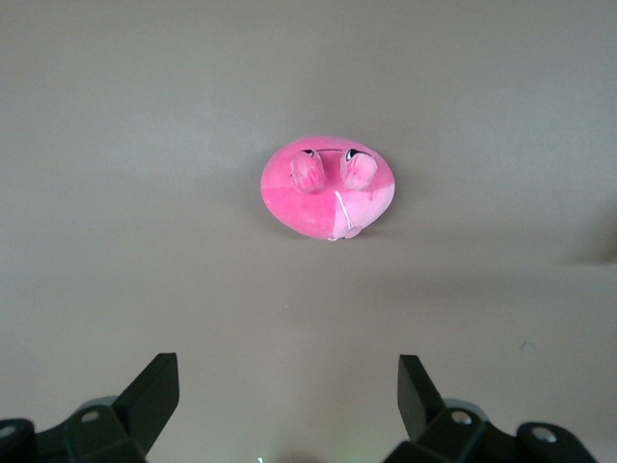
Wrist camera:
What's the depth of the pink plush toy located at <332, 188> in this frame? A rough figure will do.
48 centimetres
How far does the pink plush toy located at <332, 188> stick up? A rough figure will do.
19 centimetres
